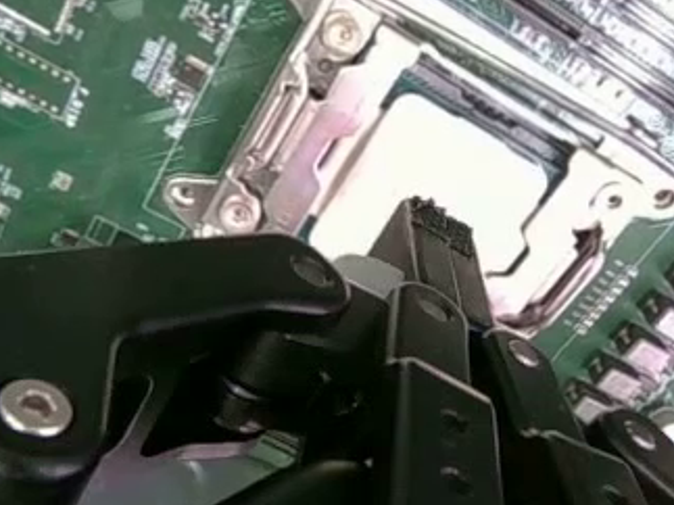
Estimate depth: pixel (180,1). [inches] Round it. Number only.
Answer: 7
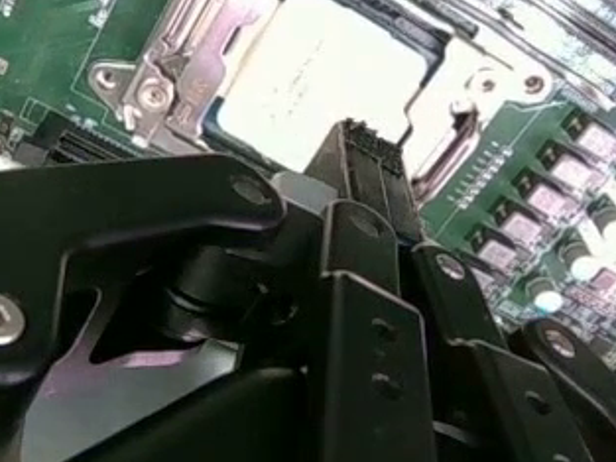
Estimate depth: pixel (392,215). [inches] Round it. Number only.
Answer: 6
